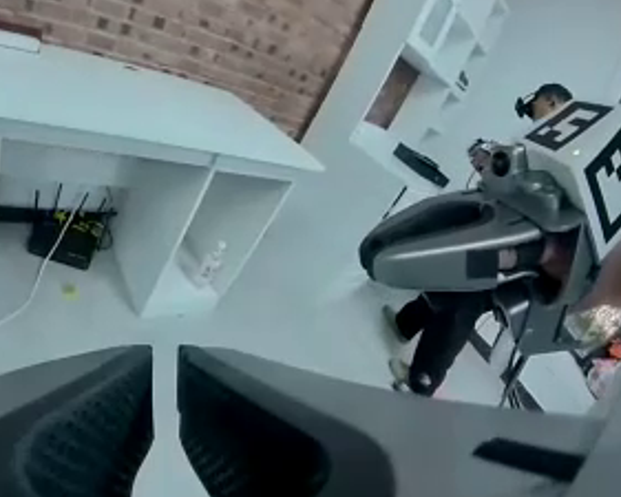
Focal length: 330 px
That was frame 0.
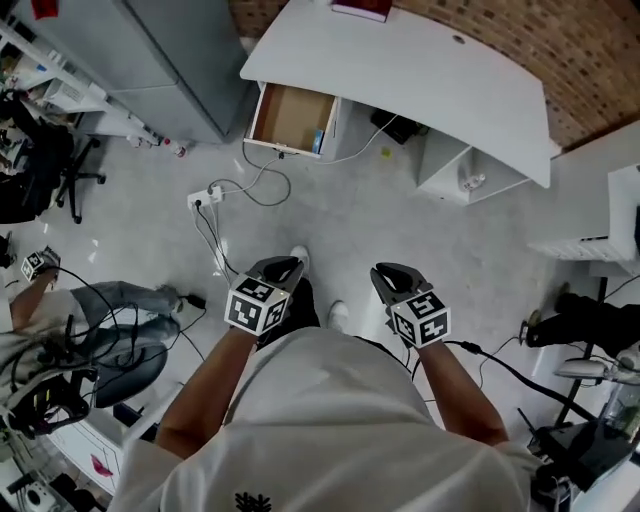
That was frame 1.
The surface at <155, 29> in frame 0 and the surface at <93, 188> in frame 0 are 74 centimeters apart.
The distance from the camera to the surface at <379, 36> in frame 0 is 160 centimeters.
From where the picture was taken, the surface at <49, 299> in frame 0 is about 101 centimeters away.
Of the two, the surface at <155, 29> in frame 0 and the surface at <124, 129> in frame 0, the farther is the surface at <155, 29> in frame 0.
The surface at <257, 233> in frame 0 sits 128 centimeters from the camera.
